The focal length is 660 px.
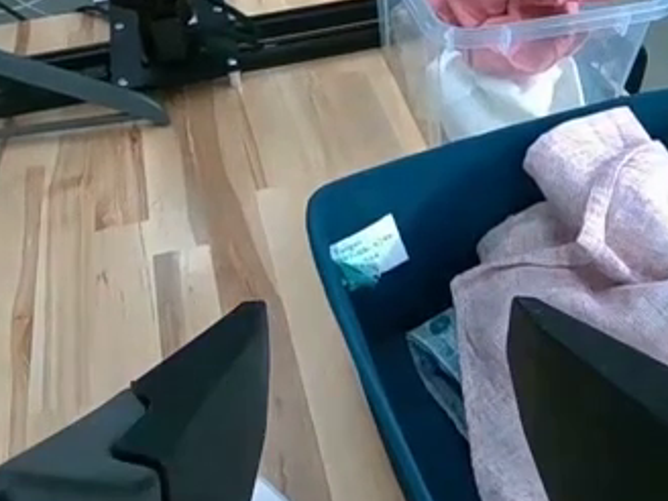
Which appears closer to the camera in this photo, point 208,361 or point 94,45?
point 208,361

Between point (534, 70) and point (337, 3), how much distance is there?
31.5cm

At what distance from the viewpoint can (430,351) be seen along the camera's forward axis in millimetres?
385

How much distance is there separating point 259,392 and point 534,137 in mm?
334

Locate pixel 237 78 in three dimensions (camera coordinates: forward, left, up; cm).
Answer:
(65.7, 9.7, 17.4)

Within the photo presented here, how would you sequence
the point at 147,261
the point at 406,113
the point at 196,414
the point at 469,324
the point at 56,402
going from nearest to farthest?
the point at 196,414 < the point at 469,324 < the point at 56,402 < the point at 147,261 < the point at 406,113

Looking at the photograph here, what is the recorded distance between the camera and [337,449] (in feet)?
1.329

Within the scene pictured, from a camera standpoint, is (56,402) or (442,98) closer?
(56,402)

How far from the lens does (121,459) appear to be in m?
0.059

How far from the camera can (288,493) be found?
15.32 inches

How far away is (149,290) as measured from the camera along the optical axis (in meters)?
0.492

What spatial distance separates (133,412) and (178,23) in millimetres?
617

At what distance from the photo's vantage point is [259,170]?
0.572 meters

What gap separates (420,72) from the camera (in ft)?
1.877

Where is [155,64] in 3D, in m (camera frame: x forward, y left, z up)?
(0.643, 0.176, 0.184)

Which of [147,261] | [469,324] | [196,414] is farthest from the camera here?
[147,261]

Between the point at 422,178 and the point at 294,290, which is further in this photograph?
the point at 294,290

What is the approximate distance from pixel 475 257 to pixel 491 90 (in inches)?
5.80

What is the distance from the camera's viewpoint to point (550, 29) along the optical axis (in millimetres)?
432

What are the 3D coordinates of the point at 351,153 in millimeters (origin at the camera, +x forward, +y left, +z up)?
(581, -15, 86)

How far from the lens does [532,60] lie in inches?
18.34

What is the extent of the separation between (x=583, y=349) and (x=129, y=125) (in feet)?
1.960

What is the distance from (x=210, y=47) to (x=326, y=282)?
408 millimetres
